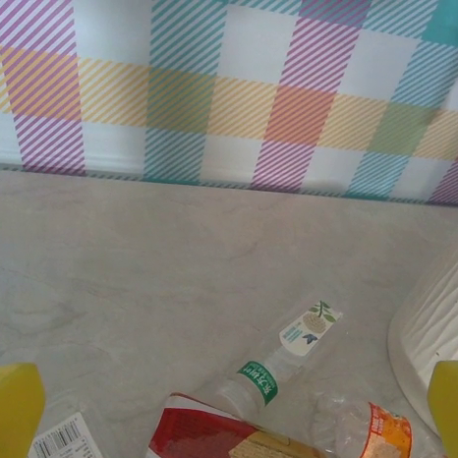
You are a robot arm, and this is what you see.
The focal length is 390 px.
Trimming the picture strip by strip from its top, does the red-labelled bottle at pixel (383, 439) survive longer than the green-labelled bottle at pixel (279, 363)?
Yes.
To get the green-labelled bottle at pixel (279, 363) sliding away from the red-labelled bottle at pixel (383, 439), which side of it do I hit, right or left, camera view?
Right.
Suppose wrapping paper unrolled sideways across the frame reached the green-labelled bottle at pixel (279, 363) first and the red-labelled bottle at pixel (383, 439) second. Which edge, left or right, did it start at?
Left.
